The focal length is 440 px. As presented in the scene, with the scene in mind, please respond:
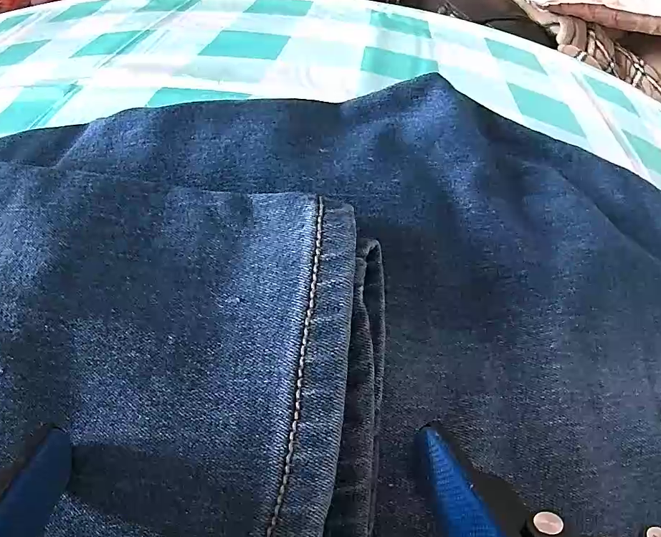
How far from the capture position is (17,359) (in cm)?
10.5

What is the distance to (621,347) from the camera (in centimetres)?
14.0

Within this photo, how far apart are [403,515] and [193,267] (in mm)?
95

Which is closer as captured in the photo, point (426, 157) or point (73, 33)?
point (426, 157)

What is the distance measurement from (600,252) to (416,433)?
4.53 inches

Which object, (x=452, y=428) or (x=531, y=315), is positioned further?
(x=531, y=315)

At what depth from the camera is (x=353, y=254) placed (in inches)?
5.22

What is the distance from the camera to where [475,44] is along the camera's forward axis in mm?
368

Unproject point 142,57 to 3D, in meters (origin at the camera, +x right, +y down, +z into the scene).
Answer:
(-0.129, -0.159, 0.278)

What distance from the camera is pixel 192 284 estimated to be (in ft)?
0.422

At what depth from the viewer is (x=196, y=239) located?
0.454ft

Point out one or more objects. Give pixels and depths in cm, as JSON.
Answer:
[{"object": "hems", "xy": [314, 447], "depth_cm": 10.0}, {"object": "green-and-white checked sheet", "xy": [242, 46], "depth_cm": 29.8}]

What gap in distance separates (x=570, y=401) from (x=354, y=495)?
8.0 centimetres

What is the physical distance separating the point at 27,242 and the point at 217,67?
19.3 cm

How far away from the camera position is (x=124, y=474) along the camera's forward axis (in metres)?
0.092

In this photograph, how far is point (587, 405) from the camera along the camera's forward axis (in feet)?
0.411

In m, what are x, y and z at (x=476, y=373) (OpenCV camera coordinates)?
(0.046, 0.031, 0.131)

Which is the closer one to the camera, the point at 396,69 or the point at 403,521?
the point at 403,521
